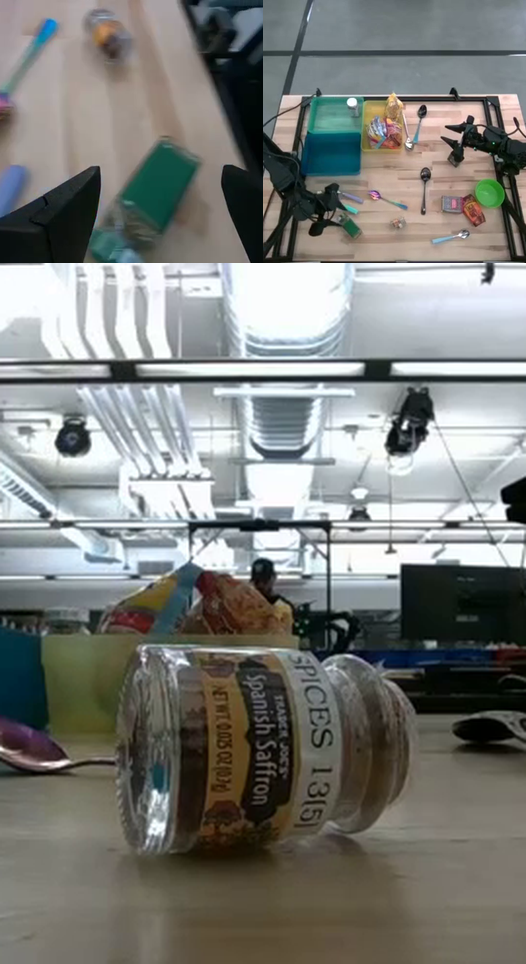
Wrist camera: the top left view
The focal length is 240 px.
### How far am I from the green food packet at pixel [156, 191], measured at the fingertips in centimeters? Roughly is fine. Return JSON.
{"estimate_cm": 7}

